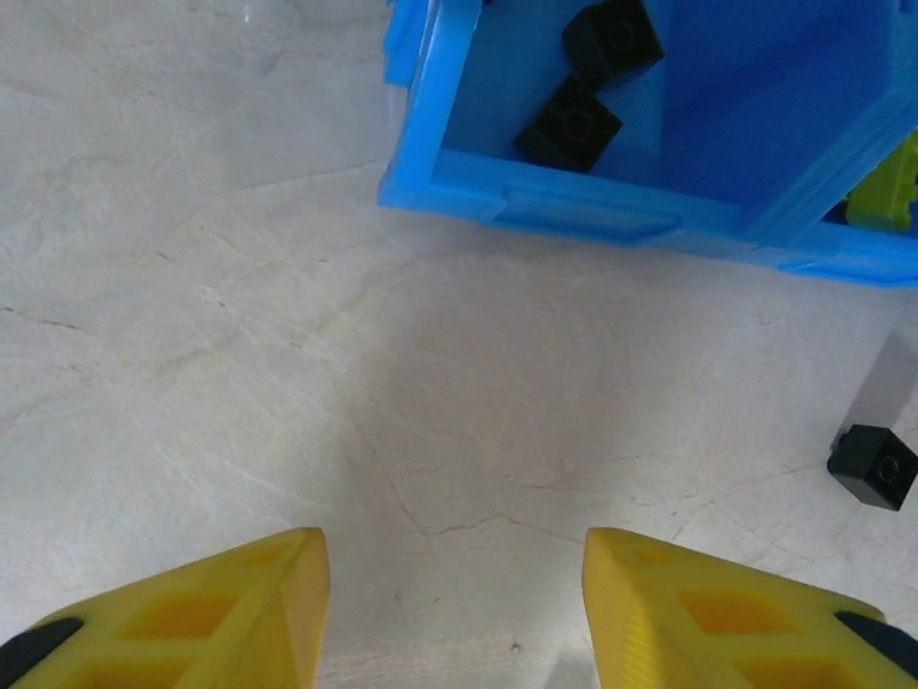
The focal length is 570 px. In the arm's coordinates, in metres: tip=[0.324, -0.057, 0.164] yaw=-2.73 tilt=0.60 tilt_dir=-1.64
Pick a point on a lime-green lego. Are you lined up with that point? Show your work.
Lime-green lego: pixel (881, 200)
Where the gripper would land if lowered vertically: (346, 457)
Error right in the image ≈ 0.258 m
Error up in the image ≈ 0.120 m
Image right, in the arm's axes = (cos(yaw), sin(yaw)) = (cos(-2.73), sin(-2.73)) = (-0.916, -0.400)
Image up, in the arm's axes = (-sin(yaw), cos(yaw)) = (0.400, -0.916)
Move = error right × image right + error up × image up = 0.258 × (-0.916, -0.400) + 0.120 × (0.400, -0.916) = (-0.188, -0.213) m
New position = tip + move = (0.324, -0.057) + (-0.188, -0.213) = (0.136, -0.270) m
Length of the move = √((-0.188)² + (-0.213)²) = 0.284 m
Lined up (within 0.02 m)? 0.284 ≥ 0.02, so no
